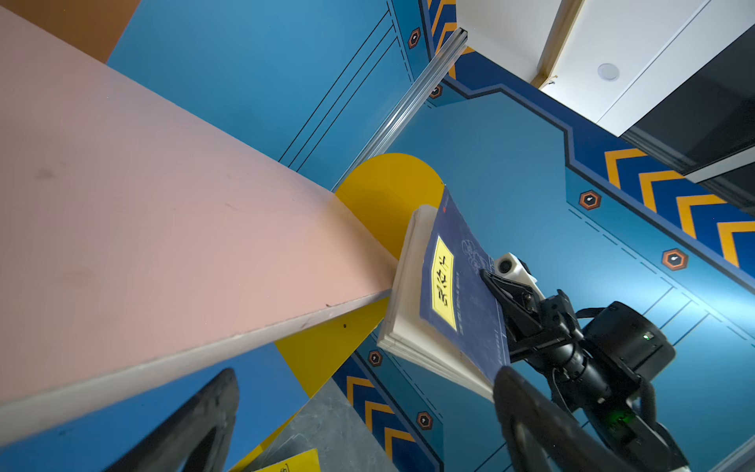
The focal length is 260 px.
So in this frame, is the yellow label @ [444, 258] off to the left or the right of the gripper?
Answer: right
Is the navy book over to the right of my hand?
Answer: Yes.
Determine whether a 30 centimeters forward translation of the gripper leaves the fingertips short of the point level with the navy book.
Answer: No.
